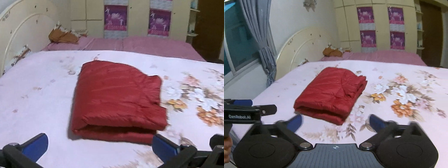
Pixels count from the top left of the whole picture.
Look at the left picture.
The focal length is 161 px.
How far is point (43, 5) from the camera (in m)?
1.43
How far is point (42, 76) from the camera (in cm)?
61.1
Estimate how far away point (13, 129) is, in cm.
36.8
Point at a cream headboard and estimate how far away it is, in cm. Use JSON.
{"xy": [18, 37], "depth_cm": 112.9}
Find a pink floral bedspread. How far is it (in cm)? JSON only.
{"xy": [18, 114], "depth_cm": 42.0}
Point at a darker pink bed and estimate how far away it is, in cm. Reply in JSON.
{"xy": [126, 45], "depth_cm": 178.9}
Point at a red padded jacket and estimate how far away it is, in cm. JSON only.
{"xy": [117, 101], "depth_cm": 36.6}
